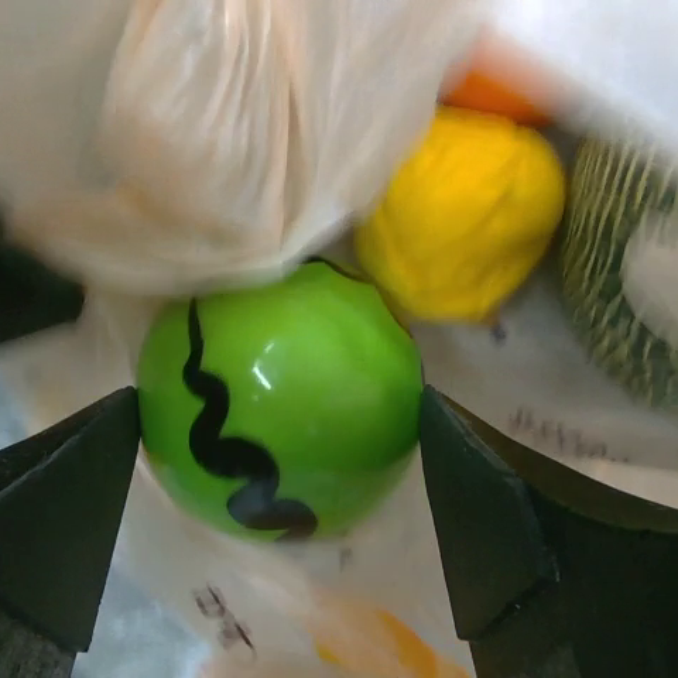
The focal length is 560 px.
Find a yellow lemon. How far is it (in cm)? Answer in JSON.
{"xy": [462, 225], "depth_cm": 15.3}
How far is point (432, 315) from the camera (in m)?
0.177
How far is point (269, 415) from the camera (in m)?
0.126
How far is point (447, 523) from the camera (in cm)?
11.8
